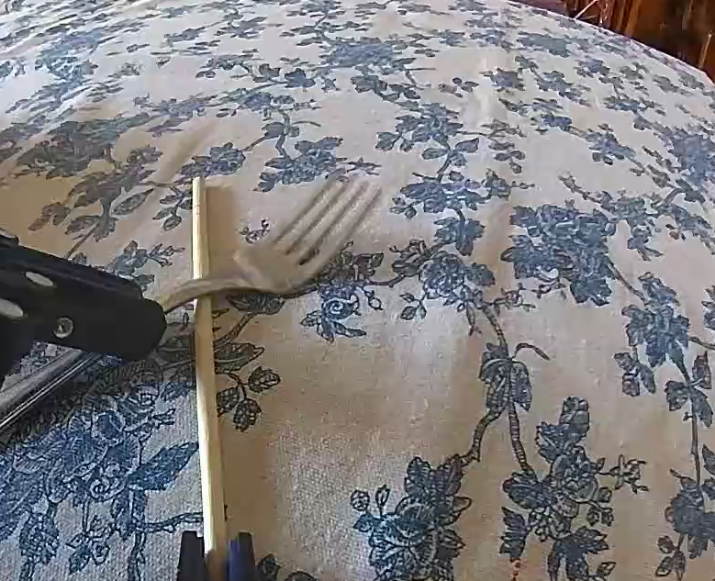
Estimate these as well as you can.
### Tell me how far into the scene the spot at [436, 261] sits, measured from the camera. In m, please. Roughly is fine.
0.20 m

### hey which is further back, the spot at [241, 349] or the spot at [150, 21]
The spot at [150, 21]

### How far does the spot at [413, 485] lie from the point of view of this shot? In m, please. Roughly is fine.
0.14 m

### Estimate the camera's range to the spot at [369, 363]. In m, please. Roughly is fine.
0.17 m

